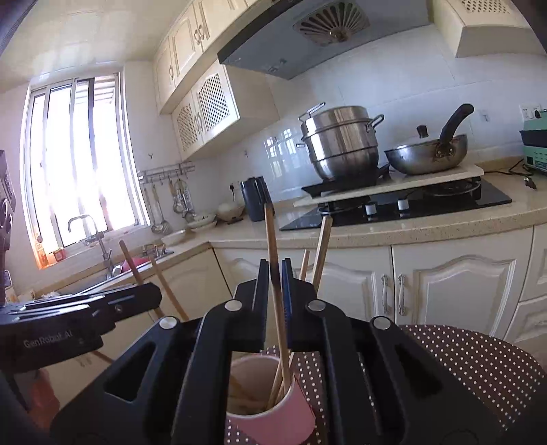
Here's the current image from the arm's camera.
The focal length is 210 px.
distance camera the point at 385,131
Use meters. Depth: 0.855 m.
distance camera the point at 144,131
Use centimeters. Approximately 128.9 cm.
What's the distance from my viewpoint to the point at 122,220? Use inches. About 47.9 in from the camera.
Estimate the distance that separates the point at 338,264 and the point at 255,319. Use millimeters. I'd say 542 mm.
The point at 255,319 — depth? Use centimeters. Its depth is about 7.2 cm.
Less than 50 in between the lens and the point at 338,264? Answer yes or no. yes
